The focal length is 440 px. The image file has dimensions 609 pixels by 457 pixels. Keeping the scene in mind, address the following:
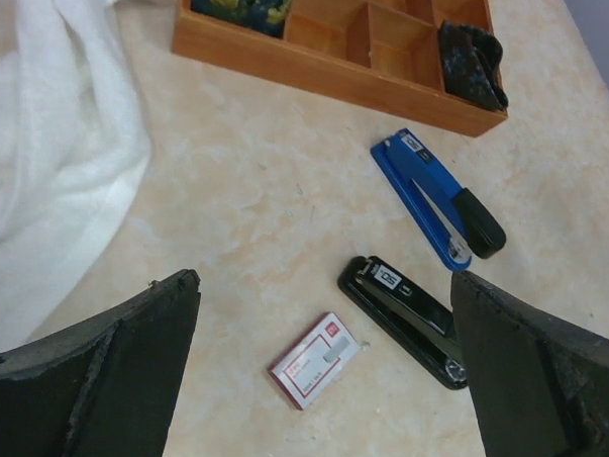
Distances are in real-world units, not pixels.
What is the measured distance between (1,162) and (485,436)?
29.0cm

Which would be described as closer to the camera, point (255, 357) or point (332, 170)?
point (255, 357)

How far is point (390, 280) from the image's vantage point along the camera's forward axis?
350mm

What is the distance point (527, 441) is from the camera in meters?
0.092

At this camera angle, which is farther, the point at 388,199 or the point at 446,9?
the point at 446,9

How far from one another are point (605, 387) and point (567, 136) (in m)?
0.630

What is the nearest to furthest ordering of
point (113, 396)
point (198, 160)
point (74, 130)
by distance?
point (113, 396) < point (74, 130) < point (198, 160)

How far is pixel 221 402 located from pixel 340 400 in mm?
96

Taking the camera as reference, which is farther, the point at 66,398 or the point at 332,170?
the point at 332,170

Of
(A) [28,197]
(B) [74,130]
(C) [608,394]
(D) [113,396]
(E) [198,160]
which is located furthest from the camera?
(E) [198,160]

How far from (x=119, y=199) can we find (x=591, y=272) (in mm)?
538

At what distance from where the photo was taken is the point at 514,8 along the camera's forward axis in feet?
2.067

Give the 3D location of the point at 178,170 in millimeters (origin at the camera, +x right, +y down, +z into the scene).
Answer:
(-99, -46, 347)

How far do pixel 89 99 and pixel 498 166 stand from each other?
0.430m

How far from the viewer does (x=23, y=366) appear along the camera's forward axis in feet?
0.235

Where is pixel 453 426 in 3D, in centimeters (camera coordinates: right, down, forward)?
(13.3, 17.6, 38.2)

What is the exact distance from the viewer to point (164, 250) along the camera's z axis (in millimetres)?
325

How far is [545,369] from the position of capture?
0.276 feet

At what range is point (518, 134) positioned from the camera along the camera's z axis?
1.781 feet

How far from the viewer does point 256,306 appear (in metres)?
0.341

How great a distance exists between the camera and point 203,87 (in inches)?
14.87

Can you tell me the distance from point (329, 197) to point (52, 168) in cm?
21.7

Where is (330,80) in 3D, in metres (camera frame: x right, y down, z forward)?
(0.025, -0.138, 0.405)
